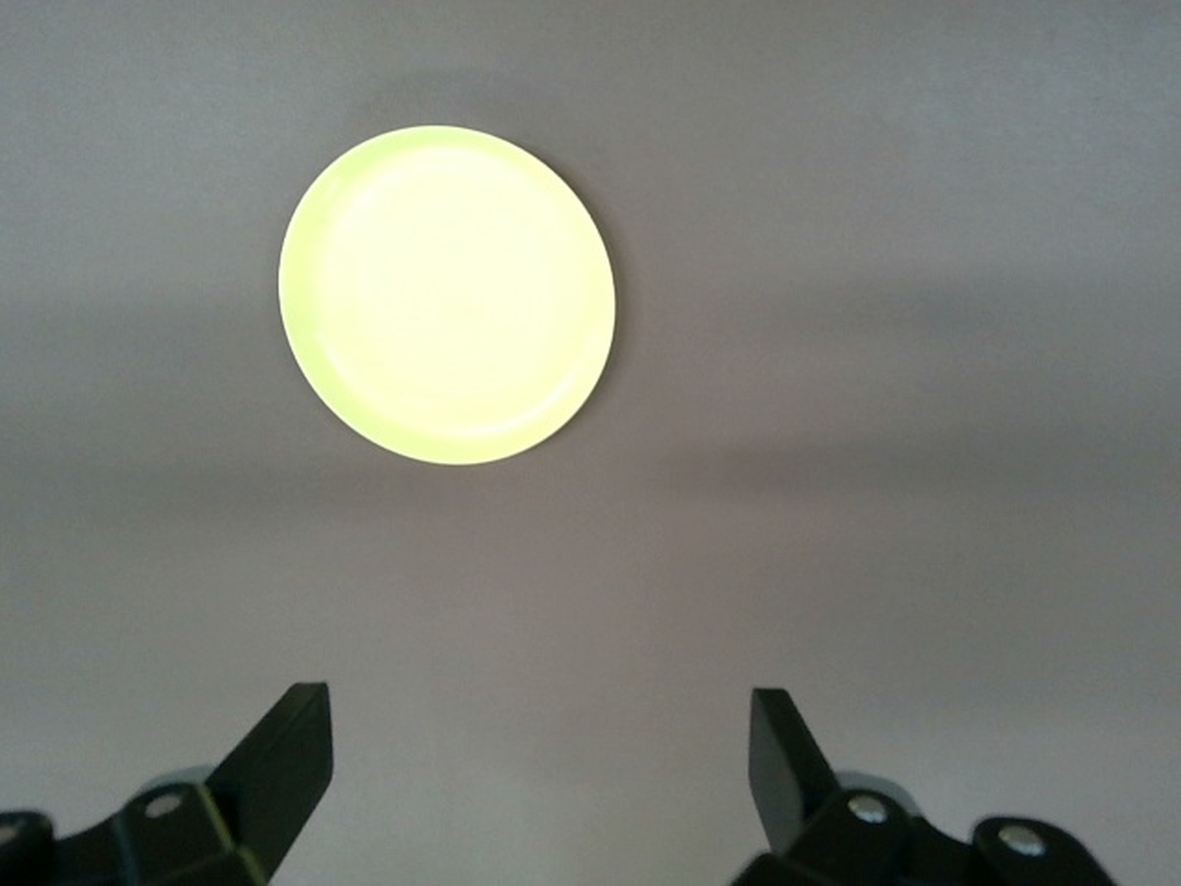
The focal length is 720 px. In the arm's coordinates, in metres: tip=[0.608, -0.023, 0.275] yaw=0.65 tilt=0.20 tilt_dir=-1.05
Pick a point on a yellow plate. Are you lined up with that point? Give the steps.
Yellow plate: at (449, 290)
Where the gripper would land: (582, 407)
Gap right in the image ~ -0.074 m
Gap up in the image ~ 0.066 m
Image right, in the arm's axes = (cos(yaw), sin(yaw)) = (cos(0.65), sin(0.65)) = (0.796, 0.605)
Image up, in the arm's axes = (-sin(yaw), cos(yaw)) = (-0.605, 0.796)
Move = gap right * image right + gap up * image up = -0.074 * (0.796, 0.605) + 0.066 * (-0.605, 0.796) = (-0.099, 0.008) m
New position = tip + move = (0.608, -0.023) + (-0.099, 0.008) = (0.509, -0.015) m
Distance to move = sqrt((-0.099)**2 + 0.008**2) = 0.099 m
Lined up (within 0.02 m)? 0.099 >= 0.02, so no
